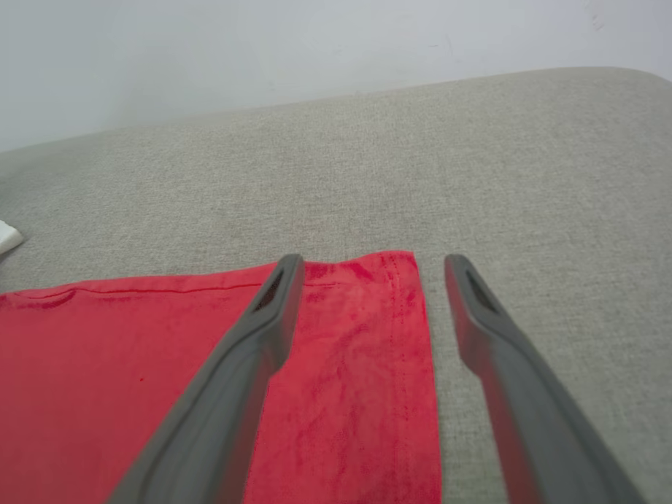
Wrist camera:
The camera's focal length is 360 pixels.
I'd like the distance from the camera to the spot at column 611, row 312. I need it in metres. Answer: 0.158 m
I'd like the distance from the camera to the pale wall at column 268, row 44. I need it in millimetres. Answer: 500 mm
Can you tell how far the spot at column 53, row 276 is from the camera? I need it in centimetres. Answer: 24.4 cm
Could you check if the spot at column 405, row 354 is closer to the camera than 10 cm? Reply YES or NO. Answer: NO
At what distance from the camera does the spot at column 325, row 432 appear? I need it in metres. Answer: 0.149 m
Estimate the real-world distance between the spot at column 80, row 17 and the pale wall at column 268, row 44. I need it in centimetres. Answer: 25.5 cm
